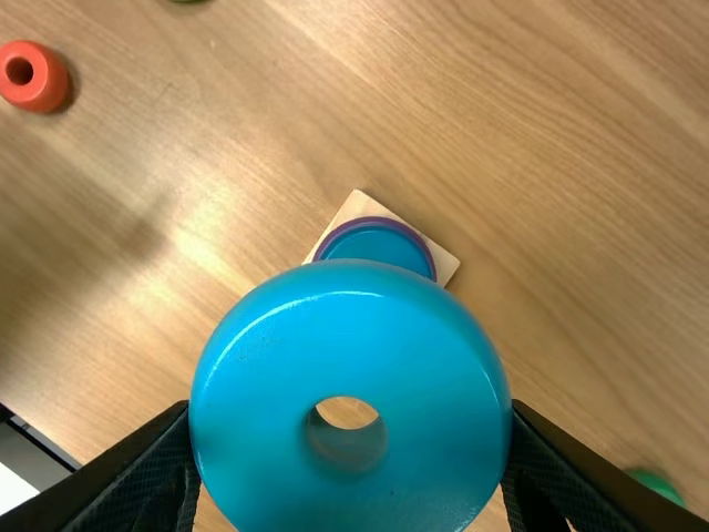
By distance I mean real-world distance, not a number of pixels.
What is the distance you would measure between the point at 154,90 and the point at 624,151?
0.320 metres

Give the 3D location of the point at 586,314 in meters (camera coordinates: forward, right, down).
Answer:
(0.298, 0.167, 0.032)

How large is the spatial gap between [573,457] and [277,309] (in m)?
0.052

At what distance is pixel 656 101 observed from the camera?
28.3 centimetres

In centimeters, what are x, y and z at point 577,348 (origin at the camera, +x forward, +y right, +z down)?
(30.1, 16.2, 5.7)

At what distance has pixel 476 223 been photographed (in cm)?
29.3

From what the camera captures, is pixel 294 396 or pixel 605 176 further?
pixel 605 176

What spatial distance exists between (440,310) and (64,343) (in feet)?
1.057

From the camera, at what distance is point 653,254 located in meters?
0.293

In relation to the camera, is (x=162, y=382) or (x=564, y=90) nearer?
(x=564, y=90)

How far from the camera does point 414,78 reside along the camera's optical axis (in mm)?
285

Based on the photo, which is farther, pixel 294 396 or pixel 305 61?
pixel 305 61

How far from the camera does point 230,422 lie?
79 millimetres

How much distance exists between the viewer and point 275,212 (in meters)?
0.295

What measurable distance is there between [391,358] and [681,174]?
31.4 centimetres

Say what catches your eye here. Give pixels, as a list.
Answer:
- light blue ring (349, 355)
- purple ring (381, 221)
- dark blue ring (381, 245)

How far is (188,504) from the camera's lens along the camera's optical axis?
0.284 ft

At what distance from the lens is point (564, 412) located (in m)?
0.305
